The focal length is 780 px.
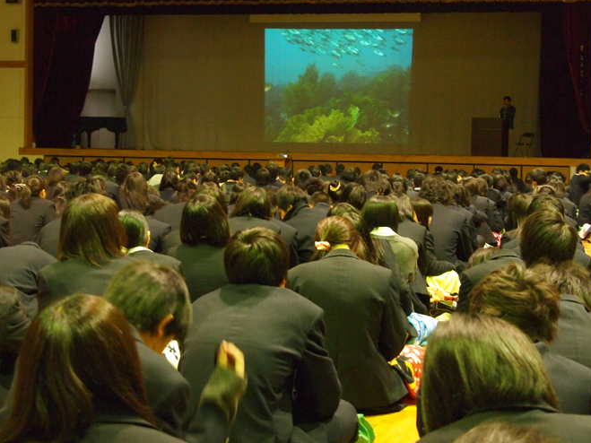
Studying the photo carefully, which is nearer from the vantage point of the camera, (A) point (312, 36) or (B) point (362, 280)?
(B) point (362, 280)

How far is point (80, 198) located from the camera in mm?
3294

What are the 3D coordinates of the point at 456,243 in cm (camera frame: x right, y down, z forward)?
(133, 18, 636)

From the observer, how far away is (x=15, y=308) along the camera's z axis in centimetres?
293

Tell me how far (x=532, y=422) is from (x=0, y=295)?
203 cm

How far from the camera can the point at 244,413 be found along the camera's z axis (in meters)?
2.53

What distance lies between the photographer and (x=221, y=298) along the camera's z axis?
2.71 meters

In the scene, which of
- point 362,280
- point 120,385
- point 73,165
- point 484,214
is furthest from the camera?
point 73,165

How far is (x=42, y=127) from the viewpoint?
16.8 meters

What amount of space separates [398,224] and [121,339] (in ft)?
13.3

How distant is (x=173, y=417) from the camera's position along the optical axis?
78.1 inches

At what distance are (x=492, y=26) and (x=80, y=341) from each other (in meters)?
17.6

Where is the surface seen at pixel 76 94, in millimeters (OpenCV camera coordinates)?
(-4770, -2769, 17015)

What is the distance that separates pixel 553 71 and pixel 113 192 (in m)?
11.8

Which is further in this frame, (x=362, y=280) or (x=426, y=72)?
(x=426, y=72)

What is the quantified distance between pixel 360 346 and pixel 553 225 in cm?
104

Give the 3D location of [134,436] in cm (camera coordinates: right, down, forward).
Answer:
(-31, 41, 152)

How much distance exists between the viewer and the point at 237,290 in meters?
2.73

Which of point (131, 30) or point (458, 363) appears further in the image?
point (131, 30)

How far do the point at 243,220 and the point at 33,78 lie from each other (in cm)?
1291

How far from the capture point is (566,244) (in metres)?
3.43

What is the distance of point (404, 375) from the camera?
4.18m

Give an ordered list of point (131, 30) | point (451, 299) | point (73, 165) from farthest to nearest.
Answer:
point (131, 30), point (73, 165), point (451, 299)
